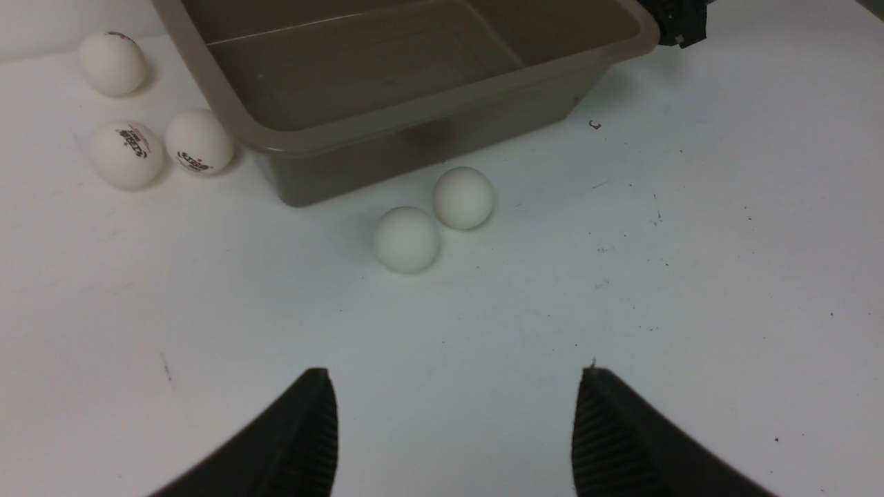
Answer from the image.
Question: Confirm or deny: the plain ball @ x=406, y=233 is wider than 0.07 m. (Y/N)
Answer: N

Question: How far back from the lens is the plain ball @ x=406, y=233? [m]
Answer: 0.365 m

